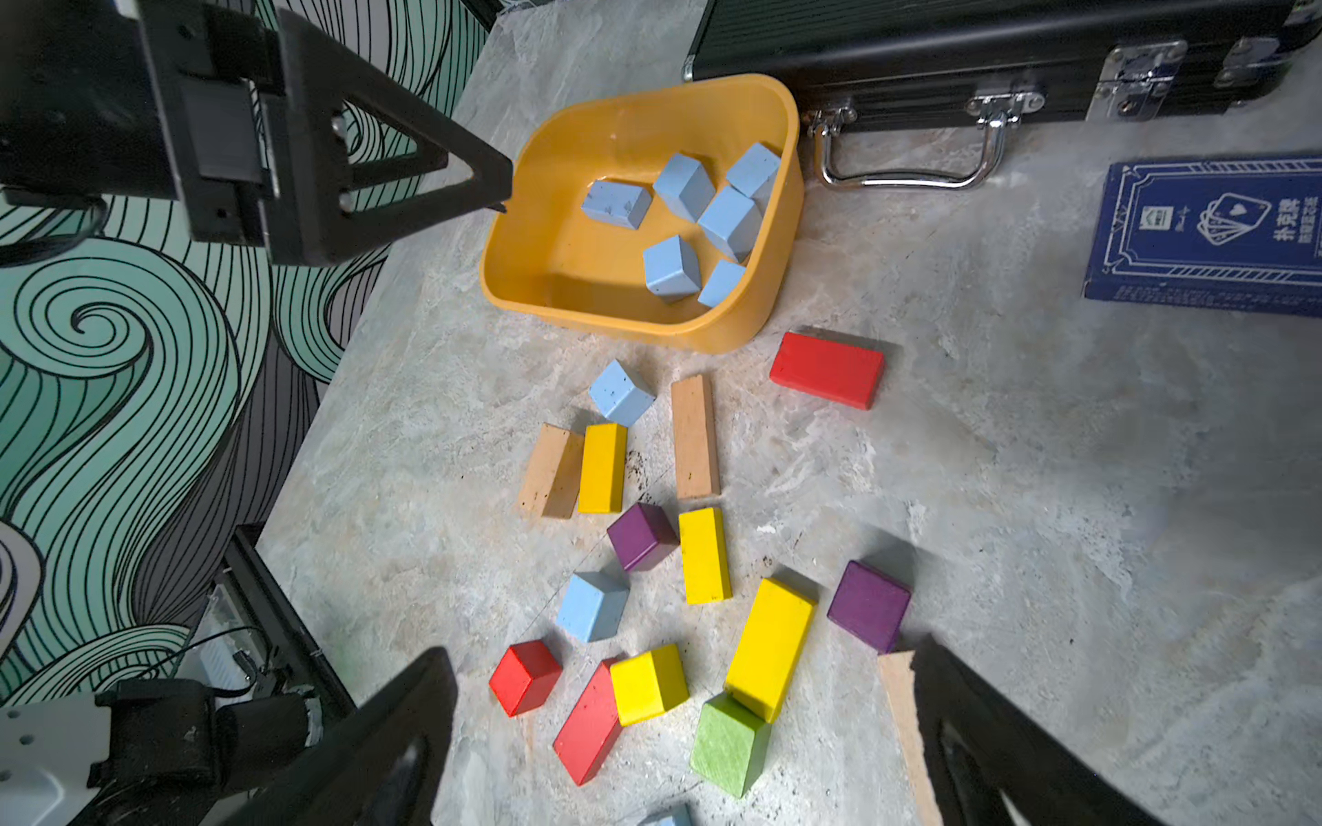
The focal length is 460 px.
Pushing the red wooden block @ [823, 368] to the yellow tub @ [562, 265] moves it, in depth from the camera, farther
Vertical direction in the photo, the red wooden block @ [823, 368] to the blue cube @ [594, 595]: down.
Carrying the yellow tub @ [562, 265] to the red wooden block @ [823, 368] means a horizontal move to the right in the frame.
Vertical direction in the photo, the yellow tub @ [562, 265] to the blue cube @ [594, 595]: down.
